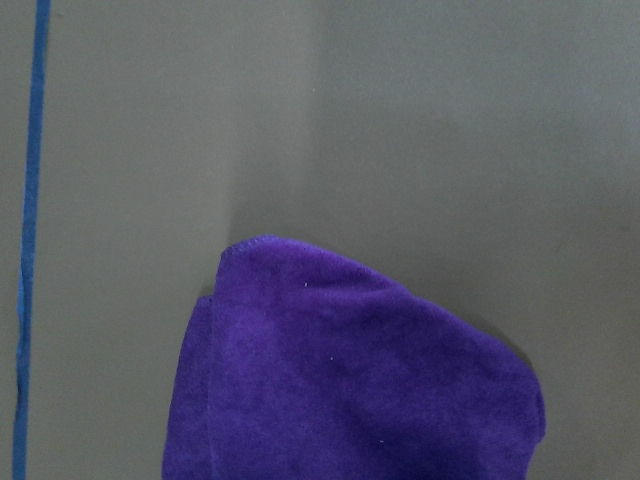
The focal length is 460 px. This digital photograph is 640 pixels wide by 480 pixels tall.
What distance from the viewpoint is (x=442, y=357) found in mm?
242

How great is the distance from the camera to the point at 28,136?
28.8 cm

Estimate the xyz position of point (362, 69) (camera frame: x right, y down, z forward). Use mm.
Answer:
(23, -94, 257)

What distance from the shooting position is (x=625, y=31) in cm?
23.6

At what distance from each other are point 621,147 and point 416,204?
10.8 cm

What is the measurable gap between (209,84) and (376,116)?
0.10m

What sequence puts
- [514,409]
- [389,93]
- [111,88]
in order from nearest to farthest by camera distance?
1. [514,409]
2. [389,93]
3. [111,88]

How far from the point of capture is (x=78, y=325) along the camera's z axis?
290mm

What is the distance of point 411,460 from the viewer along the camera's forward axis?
0.24m

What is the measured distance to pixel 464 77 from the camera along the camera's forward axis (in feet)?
0.82

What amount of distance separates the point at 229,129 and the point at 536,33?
0.572ft

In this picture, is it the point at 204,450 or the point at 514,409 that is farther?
the point at 204,450

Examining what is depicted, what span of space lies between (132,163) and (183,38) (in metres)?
0.08

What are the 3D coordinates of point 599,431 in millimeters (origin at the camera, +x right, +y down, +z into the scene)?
(150, 104, 248)

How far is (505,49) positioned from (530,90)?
2.6 centimetres

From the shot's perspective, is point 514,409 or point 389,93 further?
point 389,93

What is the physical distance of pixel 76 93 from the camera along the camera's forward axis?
0.28 meters

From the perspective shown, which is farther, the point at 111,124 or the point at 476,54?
the point at 111,124

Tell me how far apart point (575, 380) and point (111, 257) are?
0.906ft

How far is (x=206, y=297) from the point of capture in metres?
0.26

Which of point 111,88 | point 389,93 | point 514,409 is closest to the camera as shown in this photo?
point 514,409

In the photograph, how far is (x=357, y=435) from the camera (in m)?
0.25

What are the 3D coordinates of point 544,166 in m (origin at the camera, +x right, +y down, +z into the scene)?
(0.118, -0.038, 0.245)
